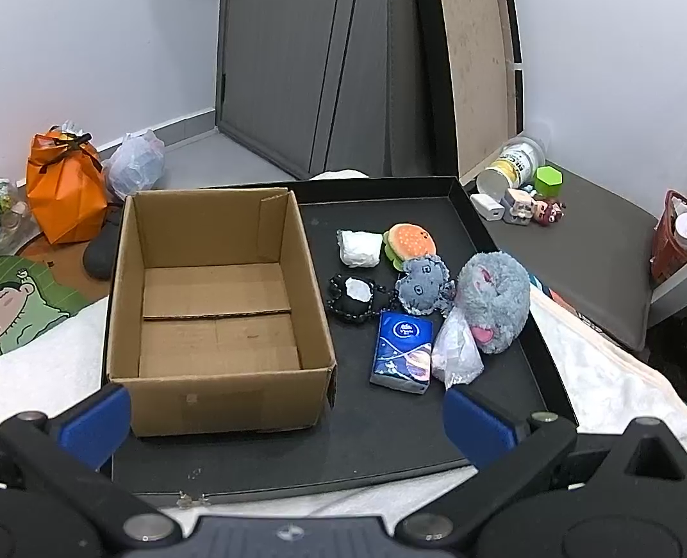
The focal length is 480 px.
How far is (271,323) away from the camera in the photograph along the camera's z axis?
43.6 cm

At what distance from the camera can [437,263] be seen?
19.45 inches

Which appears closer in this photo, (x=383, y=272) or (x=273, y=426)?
(x=273, y=426)

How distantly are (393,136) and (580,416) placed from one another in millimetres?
439

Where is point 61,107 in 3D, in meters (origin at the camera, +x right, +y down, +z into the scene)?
(-0.758, -0.472, 1.076)

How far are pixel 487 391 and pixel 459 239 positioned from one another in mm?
203

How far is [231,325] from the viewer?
42.6cm

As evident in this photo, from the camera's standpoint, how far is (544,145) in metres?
0.829

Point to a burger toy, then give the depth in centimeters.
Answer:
[410,243], 50.4 centimeters

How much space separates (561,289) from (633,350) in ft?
0.429

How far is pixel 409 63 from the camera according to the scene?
2.027 ft

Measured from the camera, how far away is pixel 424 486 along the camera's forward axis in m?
0.359

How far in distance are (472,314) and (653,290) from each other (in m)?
0.444

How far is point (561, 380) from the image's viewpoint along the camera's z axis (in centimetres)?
41.9

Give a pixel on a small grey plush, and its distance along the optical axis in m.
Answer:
(423,286), 0.479 m

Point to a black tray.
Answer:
(359, 443)

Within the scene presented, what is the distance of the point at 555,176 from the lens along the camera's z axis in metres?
0.753

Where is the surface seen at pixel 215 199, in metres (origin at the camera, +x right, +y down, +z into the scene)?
(-0.115, -0.072, 0.417)

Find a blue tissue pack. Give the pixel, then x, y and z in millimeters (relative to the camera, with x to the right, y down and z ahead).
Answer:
(402,351), at (53, 65, 425)

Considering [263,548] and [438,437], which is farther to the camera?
[438,437]

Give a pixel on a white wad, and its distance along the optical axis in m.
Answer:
(359, 249), 0.492 m

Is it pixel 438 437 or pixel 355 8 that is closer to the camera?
pixel 438 437

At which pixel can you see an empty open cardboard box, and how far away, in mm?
(218, 308), 435 mm
